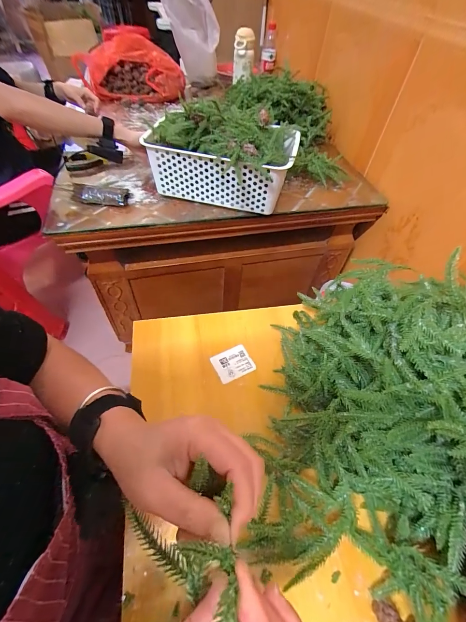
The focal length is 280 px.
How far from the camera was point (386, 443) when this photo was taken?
1.029 ft

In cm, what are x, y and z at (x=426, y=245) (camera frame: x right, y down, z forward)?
(43.6, -14.7, 63.6)

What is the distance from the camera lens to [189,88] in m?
1.239

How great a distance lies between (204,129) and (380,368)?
0.542 m

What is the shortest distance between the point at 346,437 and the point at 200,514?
21.9 cm

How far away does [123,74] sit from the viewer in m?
1.086

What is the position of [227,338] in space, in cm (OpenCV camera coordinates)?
(-0.9, 4.6, 47.2)

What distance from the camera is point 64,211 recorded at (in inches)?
24.64

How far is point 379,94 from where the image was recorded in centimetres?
85.7

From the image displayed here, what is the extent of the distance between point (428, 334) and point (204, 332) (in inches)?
12.20

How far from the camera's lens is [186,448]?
17.8 cm

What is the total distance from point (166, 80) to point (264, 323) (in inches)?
44.77

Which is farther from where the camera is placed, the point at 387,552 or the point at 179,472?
the point at 387,552

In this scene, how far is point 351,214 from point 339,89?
0.527 m

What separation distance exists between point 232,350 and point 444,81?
668 mm

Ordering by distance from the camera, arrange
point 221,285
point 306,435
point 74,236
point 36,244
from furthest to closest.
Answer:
point 36,244, point 221,285, point 74,236, point 306,435

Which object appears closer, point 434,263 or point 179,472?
point 179,472

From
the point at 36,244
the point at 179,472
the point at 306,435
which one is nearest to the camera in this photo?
the point at 179,472

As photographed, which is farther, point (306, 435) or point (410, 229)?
point (410, 229)

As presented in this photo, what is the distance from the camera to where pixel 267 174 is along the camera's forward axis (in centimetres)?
53.8

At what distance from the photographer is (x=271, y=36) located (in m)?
1.322

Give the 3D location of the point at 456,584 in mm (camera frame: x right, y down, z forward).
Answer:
(197, 241, 250)

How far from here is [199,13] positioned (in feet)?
3.517
